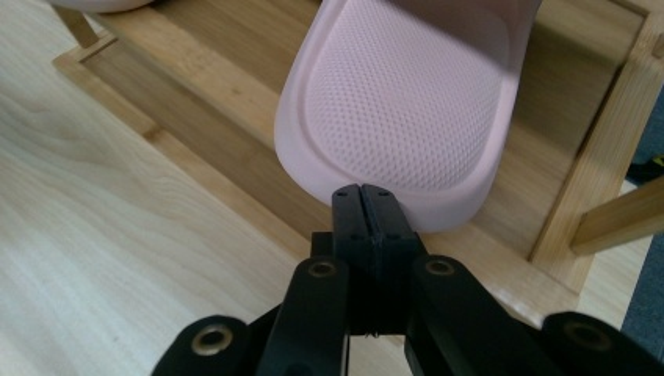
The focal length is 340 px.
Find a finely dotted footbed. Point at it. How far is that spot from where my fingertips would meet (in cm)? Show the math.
Where the fingertips would meet: pixel (358, 207), depth ≈ 11.2 cm
Finely dotted footbed: pixel (401, 96), depth ≈ 11.4 cm
Forward = object depth − fingertip depth = 11.4 − 11.2 = 0.2 cm
Right of the fingertips ≈ 1.5 cm
Down from the fingertips ≈ -3.7 cm
Total distance = √(forward² + right² + down²) = √(0.2² + 1.5² + (-3.7)²) = 4.0 cm
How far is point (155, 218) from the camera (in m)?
0.32
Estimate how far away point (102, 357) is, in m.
0.27
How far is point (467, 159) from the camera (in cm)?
12.9
